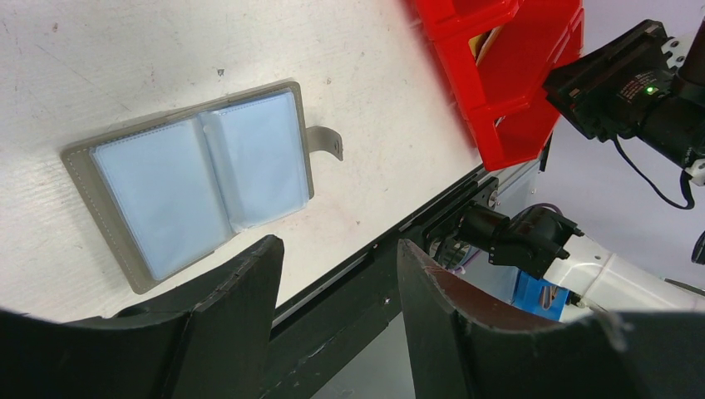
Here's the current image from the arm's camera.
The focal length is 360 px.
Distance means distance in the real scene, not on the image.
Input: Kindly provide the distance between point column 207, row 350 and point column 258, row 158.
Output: 8.0 inches.
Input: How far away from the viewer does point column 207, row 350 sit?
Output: 3.0 inches.
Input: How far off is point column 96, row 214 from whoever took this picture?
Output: 8.5 inches.
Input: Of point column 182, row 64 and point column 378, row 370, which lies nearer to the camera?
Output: Point column 182, row 64.
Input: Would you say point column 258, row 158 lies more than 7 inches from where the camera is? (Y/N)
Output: Y.
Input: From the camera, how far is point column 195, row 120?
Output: 9.1 inches.
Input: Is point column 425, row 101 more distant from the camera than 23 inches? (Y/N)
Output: N.
